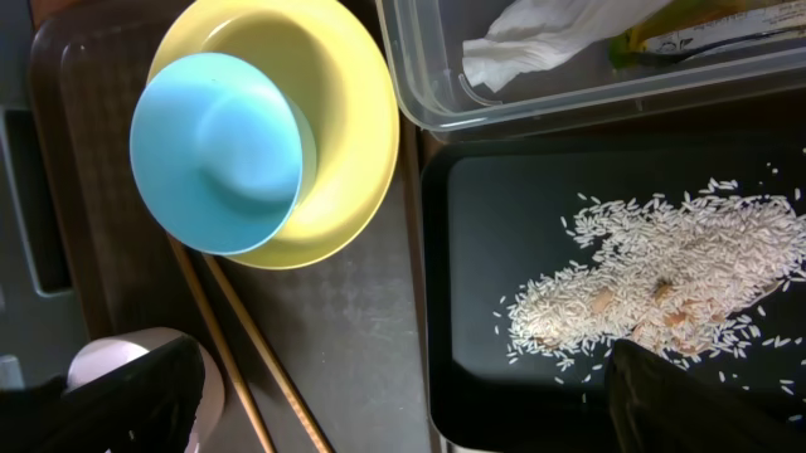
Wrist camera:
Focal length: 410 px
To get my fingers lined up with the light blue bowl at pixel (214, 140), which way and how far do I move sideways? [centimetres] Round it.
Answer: 13 cm to the left
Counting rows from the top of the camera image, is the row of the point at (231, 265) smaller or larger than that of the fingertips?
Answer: Smaller
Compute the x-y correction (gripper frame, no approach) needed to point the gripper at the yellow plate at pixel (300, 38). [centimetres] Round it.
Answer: 7 cm to the left, then 7 cm up
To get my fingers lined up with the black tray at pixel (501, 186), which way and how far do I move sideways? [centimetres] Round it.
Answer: 6 cm to the right
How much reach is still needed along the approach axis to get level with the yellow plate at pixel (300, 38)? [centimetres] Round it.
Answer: Around 22 cm
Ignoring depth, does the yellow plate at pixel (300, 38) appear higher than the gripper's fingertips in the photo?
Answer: Yes
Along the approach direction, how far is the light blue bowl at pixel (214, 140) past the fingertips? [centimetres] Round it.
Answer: Around 22 cm
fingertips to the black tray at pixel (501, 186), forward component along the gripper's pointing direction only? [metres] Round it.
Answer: Around 0.17 m
